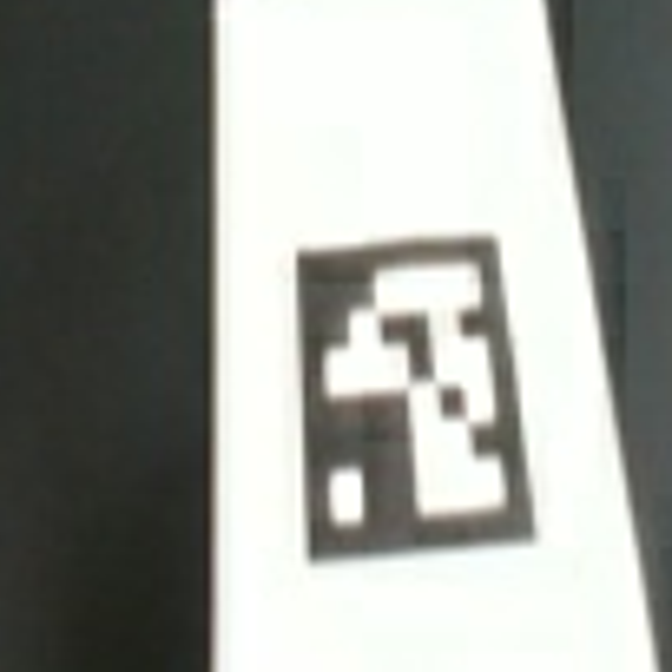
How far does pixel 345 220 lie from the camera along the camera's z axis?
10.0 cm

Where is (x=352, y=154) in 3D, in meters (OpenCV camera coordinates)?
(0.002, -0.010, 0.103)

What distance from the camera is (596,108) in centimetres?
15.3

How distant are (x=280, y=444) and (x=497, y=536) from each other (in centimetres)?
1.9

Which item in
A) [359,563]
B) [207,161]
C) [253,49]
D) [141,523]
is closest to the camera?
[359,563]

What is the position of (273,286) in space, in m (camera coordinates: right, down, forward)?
(-0.006, -0.003, 0.097)

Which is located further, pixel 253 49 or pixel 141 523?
pixel 141 523

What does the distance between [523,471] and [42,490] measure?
0.066 m

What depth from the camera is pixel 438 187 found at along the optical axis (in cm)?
10.2

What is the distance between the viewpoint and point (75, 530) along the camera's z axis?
128mm

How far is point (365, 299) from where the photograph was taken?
3.80 inches

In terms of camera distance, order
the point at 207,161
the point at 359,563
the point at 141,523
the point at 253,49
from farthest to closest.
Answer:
the point at 207,161 → the point at 141,523 → the point at 253,49 → the point at 359,563

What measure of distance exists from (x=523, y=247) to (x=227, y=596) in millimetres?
34

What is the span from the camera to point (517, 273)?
3.85 inches

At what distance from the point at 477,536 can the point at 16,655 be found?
0.061 meters

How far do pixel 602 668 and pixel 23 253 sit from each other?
90 mm

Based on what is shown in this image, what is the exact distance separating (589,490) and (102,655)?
60mm

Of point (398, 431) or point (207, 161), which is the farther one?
point (207, 161)

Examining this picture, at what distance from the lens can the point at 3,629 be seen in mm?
124

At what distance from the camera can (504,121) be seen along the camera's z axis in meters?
0.105

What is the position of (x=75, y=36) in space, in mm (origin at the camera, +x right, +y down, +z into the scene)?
(-39, -26, 158)

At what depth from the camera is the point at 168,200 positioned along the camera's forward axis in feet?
0.480

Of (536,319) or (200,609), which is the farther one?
(200,609)
